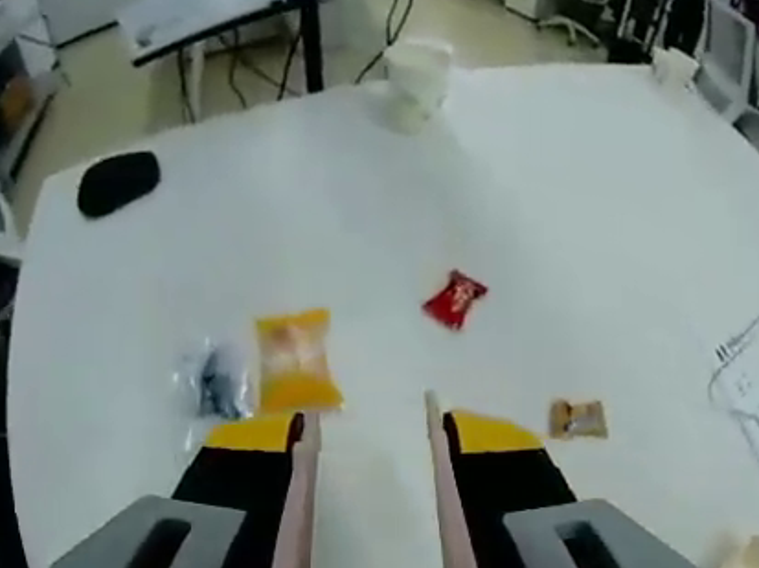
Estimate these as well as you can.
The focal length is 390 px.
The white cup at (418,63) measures 0.060 metres across.
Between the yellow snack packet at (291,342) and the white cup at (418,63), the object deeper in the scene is the white cup.
